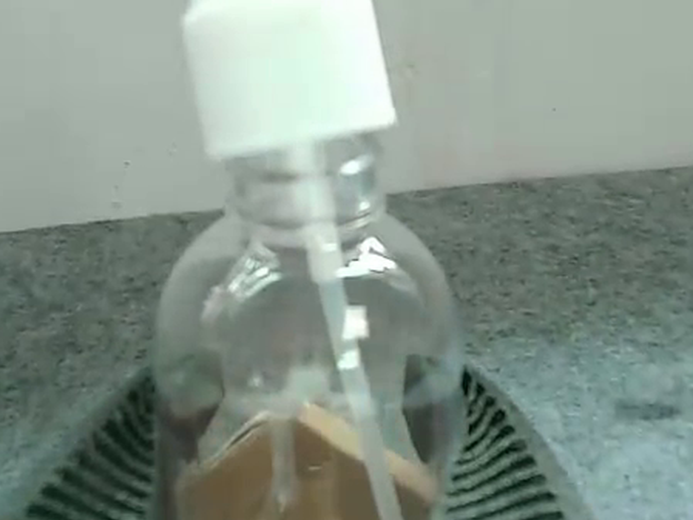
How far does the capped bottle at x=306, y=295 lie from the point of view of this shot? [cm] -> 9.0 cm
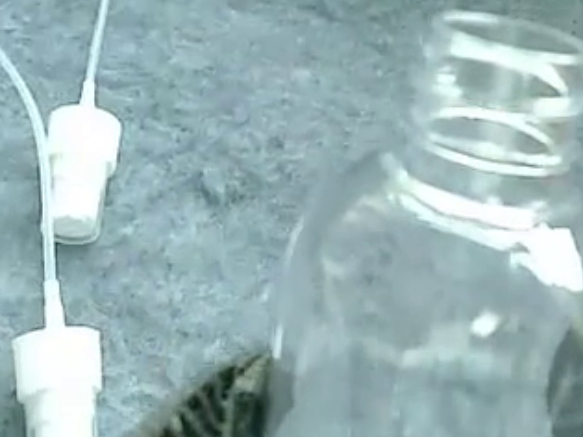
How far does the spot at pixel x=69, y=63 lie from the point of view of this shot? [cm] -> 32.5 cm
